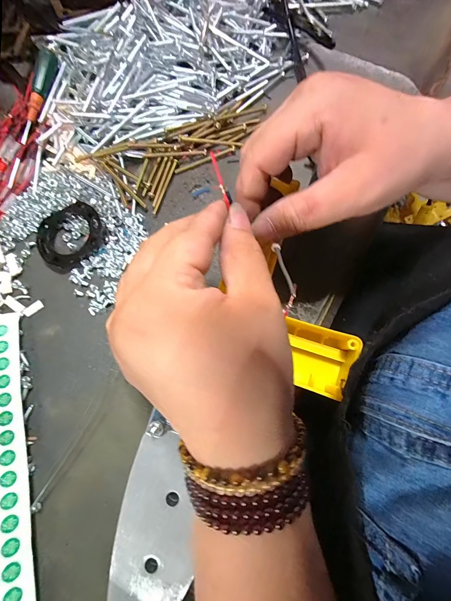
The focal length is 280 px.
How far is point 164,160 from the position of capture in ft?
0.813

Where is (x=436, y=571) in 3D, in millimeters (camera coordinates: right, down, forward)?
(81, 103, 106)

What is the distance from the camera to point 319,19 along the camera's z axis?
0.292m

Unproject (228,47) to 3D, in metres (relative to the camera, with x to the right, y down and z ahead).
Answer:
(0.003, -0.237, 0.260)

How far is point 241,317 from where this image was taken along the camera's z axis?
10.7 centimetres

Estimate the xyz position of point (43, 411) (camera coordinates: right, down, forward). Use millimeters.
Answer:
(-135, 82, 206)

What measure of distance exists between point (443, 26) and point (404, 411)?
0.395 m

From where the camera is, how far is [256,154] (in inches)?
5.50

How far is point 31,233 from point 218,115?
0.195 meters

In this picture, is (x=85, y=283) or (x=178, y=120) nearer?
(x=85, y=283)

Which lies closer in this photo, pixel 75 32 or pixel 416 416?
pixel 416 416

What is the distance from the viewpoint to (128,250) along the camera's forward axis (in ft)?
0.762

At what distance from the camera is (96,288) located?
0.227 metres

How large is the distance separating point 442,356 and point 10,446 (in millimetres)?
270

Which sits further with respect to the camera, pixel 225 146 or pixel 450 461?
pixel 225 146

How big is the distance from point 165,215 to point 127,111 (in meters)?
0.112

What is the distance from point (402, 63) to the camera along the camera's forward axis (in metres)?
0.270

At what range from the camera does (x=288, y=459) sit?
10.5 cm

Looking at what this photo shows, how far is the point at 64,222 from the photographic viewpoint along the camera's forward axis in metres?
0.241

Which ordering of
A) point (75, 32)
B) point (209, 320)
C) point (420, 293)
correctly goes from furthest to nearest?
1. point (75, 32)
2. point (420, 293)
3. point (209, 320)

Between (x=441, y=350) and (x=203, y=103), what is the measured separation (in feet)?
0.872

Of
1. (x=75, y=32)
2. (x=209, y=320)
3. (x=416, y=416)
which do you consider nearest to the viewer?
(x=209, y=320)

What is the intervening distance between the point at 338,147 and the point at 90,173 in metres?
0.214
